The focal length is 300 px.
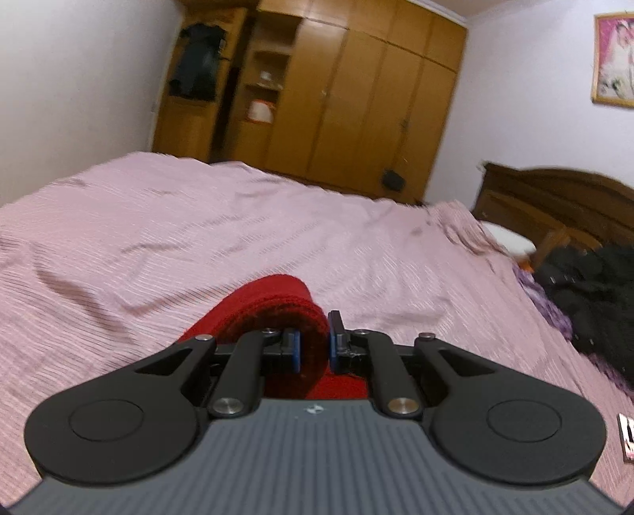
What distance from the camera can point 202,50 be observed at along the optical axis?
2323mm

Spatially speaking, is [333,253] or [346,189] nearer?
[333,253]

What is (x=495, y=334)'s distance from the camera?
0.565 metres

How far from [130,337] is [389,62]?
9.562 feet

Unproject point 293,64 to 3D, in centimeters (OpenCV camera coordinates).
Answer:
(-22.8, -168.9, 233.4)

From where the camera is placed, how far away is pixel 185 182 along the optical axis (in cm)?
98.9

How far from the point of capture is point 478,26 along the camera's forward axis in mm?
1988

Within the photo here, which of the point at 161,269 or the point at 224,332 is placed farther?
the point at 161,269

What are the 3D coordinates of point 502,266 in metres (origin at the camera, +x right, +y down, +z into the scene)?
(0.645, 0.060, 0.904)

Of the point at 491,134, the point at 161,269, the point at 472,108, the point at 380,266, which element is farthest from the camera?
the point at 472,108

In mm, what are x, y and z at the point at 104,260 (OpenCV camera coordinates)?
(-388, 19, 436)

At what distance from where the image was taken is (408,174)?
2.801 m

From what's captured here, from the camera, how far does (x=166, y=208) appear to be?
28.87 inches

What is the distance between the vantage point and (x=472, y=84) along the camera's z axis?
7.122 ft

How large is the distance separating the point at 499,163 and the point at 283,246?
186.6 centimetres

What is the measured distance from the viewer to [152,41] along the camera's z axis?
2.101 m

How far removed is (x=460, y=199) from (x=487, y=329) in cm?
194.8

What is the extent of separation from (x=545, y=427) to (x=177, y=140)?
3498 millimetres

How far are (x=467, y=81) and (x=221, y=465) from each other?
122.11 inches

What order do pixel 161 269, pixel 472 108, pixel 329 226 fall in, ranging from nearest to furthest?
pixel 161 269
pixel 329 226
pixel 472 108

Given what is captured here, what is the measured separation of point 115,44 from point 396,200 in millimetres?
3039

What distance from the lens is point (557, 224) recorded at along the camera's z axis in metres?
1.130

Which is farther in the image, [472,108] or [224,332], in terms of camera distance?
[472,108]
